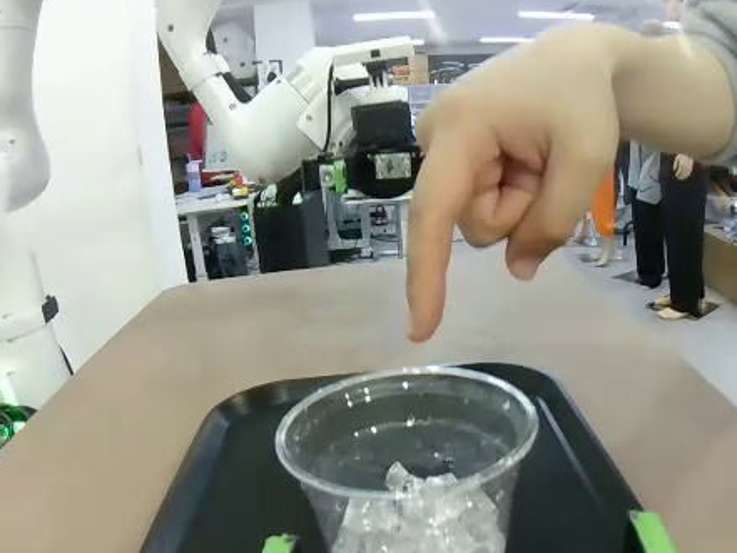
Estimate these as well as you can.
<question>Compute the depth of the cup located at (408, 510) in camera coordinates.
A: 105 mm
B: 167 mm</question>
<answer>B</answer>
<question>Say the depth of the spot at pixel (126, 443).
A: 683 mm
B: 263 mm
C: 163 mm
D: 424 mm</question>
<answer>D</answer>
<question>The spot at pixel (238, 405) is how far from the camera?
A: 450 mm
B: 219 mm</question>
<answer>A</answer>
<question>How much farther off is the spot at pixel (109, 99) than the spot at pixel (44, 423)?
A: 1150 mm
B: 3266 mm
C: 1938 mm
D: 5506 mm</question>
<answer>A</answer>
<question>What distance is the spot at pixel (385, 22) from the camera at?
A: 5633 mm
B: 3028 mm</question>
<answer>A</answer>
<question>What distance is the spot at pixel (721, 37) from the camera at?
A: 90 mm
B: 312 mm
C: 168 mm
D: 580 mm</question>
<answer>B</answer>
